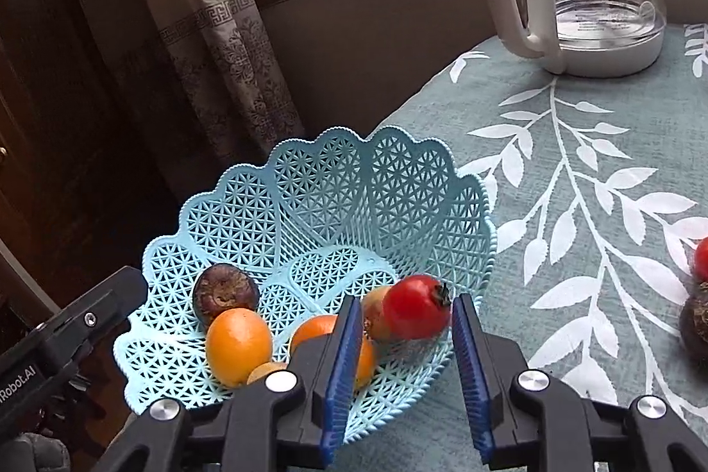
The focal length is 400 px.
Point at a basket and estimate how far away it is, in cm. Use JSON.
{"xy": [340, 212], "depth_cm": 26.6}
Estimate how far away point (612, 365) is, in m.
0.151
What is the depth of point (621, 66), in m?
0.310
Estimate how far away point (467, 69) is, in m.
0.388
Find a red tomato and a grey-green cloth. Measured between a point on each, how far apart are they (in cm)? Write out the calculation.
Red tomato: at (415, 308), depth ~ 15.6 cm
Grey-green cloth: at (608, 177), depth ~ 23.0 cm
Offset across the image ~ 13.8 cm
Depth offset = 23.0 - 15.6 = 7.4 cm
Total distance = sqrt(offset across the image**2 + depth offset**2) = sqrt(13.8**2 + 7.4**2) = 15.7 cm
